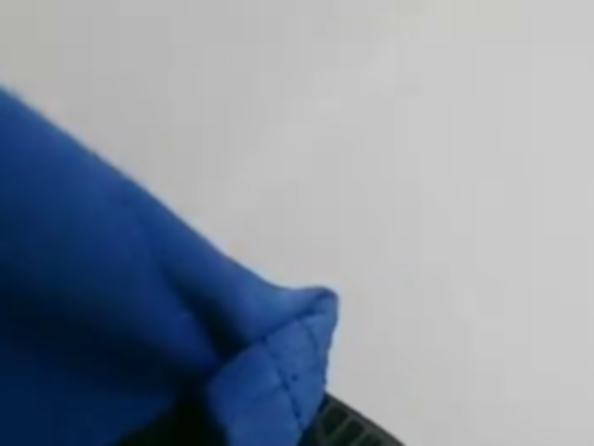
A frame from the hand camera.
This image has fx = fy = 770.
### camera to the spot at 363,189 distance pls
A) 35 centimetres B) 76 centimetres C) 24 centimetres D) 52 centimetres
D

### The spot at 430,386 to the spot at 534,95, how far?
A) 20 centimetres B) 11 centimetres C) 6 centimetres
A

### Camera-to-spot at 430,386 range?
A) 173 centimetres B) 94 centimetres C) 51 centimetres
C

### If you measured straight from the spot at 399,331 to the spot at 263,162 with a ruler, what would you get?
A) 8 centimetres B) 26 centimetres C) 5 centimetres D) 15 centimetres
D

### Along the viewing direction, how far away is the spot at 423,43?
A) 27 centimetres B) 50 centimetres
B

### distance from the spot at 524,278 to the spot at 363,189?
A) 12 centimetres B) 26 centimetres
A

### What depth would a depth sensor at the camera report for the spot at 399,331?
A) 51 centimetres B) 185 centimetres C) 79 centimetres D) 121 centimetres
A

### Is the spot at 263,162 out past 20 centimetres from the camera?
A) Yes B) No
A

